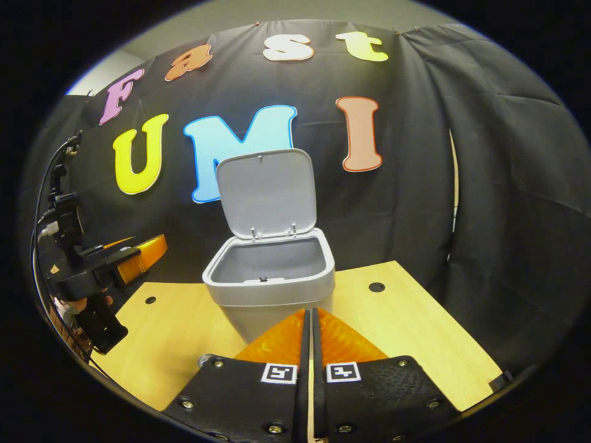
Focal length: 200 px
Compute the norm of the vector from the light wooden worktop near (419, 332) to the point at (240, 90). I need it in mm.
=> 942mm
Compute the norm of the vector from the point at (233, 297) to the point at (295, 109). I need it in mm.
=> 578mm
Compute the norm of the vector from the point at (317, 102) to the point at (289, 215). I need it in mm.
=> 435mm
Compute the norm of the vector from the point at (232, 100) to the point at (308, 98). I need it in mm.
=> 240mm
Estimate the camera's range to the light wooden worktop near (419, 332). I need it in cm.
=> 33.7cm
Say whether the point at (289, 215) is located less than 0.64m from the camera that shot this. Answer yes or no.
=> yes
